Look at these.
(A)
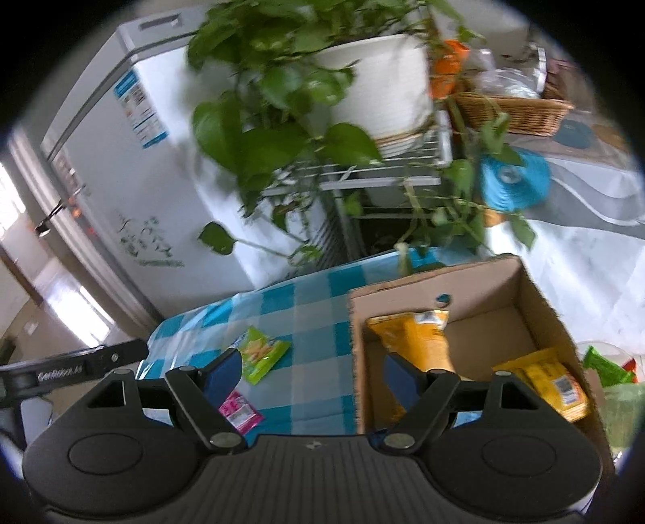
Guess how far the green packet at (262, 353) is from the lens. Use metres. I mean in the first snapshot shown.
0.362
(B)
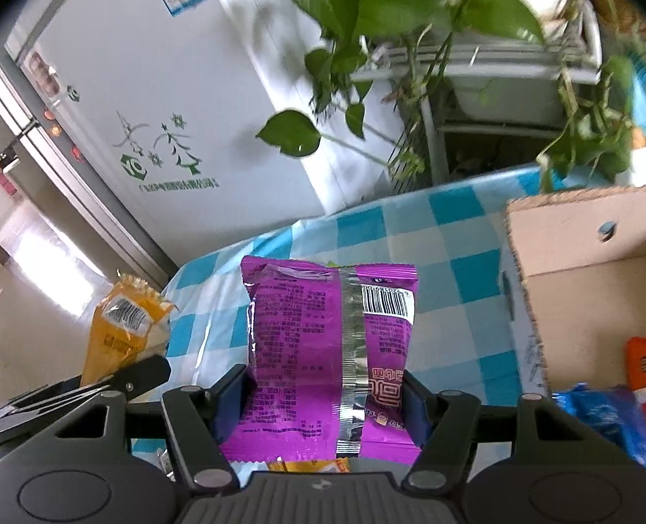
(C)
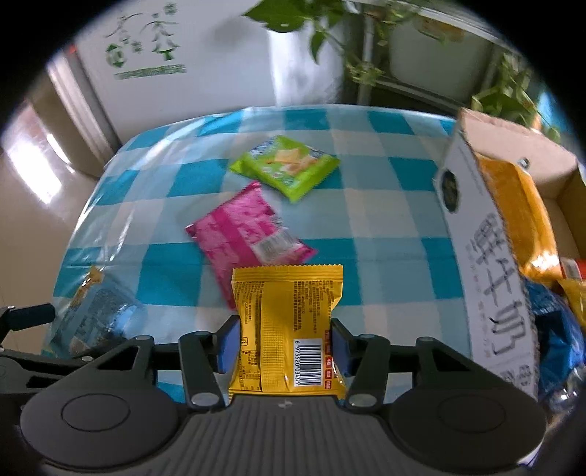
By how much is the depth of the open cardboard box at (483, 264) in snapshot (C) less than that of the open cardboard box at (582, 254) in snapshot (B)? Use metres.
0.102
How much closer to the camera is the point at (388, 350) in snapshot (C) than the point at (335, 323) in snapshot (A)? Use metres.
0.309
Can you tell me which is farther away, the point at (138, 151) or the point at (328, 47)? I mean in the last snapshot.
point at (328, 47)
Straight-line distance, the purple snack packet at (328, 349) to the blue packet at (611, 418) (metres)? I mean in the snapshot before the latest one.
0.149
